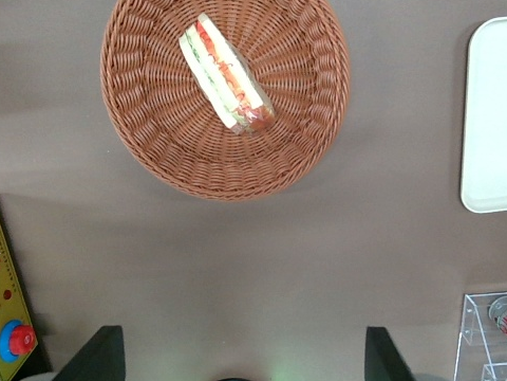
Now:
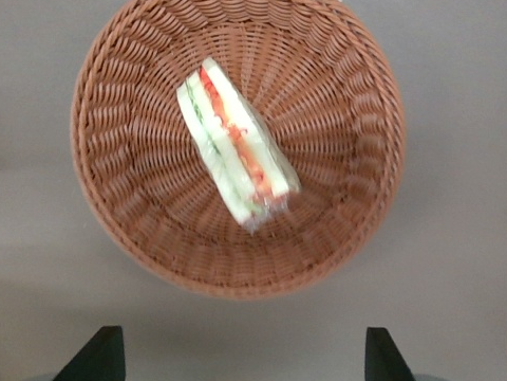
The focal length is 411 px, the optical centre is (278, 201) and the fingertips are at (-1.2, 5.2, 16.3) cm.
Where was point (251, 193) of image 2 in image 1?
[236, 106]
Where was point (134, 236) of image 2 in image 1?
[149, 153]
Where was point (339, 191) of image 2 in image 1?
[304, 117]
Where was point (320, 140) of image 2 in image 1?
[289, 77]
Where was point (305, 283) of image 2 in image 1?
[280, 186]
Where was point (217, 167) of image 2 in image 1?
[211, 91]
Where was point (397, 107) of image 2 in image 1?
[343, 48]
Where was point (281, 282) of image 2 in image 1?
[261, 186]
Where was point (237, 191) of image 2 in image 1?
[226, 106]
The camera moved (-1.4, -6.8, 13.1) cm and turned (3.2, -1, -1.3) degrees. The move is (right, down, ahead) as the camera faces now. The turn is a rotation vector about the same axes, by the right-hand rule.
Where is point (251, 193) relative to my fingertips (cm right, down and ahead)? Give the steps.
Same point in image 1: (236, 106)
Lens distortion: small
With the camera's turn undone = (236, 106) rotated by (-3.2, 1, 1.3) degrees = (246, 129)
Shift in y = 129 - 193 = -64 px
Pixels from centre = 129 - 201 = -72 px
Depth = (focal length · move down - pixels from centre · move ahead) / shift = (411 · (-6.8) - (-72) · 13.1) / (-64) = (-2794.8 - (-943.2)) / (-64) = -1851.6 / (-64) = 28.9 cm
Right of the camera = (x - centre x) · depth / focal length = (251 - 278) · 28.9 / 411 = -1.9 cm
Down from the camera = (y - centre y) · depth / focal length = (193 - 201) · 28.9 / 411 = -0.6 cm
Offset = (right, down, depth) - fingertips = (-1.9, -0.6, 28.9) - (-1.2, 5.2, 16.3) = (-0.7, -5.8, 12.6) cm
Would the fingertips close on that exact spot? no
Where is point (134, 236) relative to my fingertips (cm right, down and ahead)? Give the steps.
Same point in image 1: (149, 153)
Lens distortion: small
With the camera's turn undone = (149, 153) rotated by (-3.2, 1, 1.3) degrees = (158, 174)
Shift in y = 174 - 236 = -62 px
Pixels from centre = 174 - 201 = -27 px
Depth = (focal length · move down - pixels from centre · move ahead) / shift = (411 · (-6.8) - (-27) · 13.1) / (-62) = (-2794.8 - (-353.7)) / (-62) = -2441.1 / (-62) = 39.4 cm
Right of the camera = (x - centre x) · depth / focal length = (134 - 278) · 39.4 / 411 = -13.8 cm
Down from the camera = (y - centre y) · depth / focal length = (236 - 201) · 39.4 / 411 = 3.4 cm
Offset = (right, down, depth) - fingertips = (-13.8, 3.4, 39.4) - (-1.2, 5.2, 16.3) = (-12.6, -1.8, 23.1) cm
Would the fingertips close on that exact spot? no
